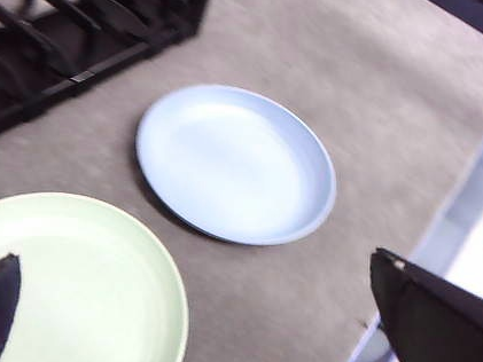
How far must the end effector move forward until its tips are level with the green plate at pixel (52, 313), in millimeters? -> 218 millimeters
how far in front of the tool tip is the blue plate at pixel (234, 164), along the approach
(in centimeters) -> 39.3 centimeters
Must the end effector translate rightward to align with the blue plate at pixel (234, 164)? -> yes
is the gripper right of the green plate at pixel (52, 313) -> yes
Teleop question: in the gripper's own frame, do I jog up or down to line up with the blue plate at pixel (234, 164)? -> down
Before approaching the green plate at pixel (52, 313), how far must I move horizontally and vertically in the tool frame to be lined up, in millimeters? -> left by 108 millimeters, then down by 168 millimeters
